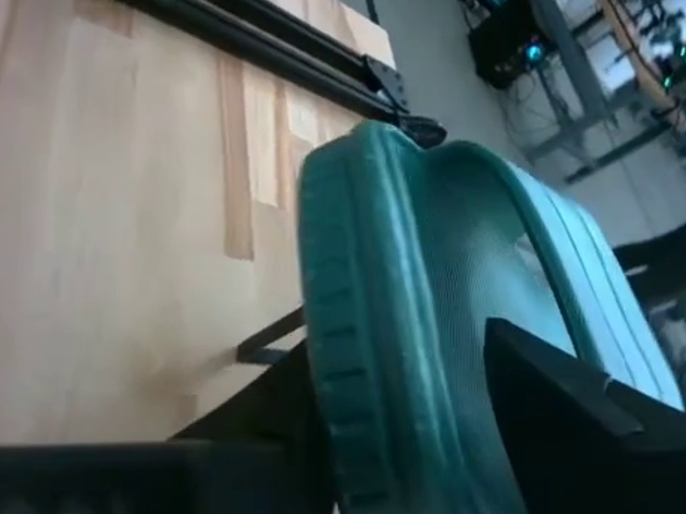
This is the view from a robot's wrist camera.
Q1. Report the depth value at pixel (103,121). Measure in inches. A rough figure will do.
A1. 13 inches

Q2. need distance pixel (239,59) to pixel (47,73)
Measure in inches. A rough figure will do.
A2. 7 inches

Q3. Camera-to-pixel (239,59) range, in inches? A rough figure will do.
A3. 18 inches

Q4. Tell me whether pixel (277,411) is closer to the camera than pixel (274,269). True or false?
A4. true

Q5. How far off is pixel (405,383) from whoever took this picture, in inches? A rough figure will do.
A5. 3 inches

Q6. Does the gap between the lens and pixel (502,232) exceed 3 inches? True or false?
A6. true

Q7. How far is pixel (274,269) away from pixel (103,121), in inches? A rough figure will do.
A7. 6 inches

